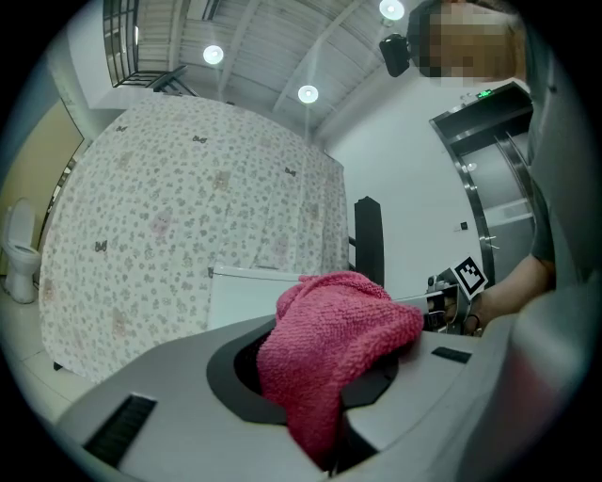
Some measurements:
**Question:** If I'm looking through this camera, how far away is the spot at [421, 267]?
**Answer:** I'd say 1.55 meters.

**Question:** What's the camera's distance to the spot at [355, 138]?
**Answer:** About 2.93 meters.

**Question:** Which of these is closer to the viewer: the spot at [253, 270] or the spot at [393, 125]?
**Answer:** The closer one is the spot at [253, 270].

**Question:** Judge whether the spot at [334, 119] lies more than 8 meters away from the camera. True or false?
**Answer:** False

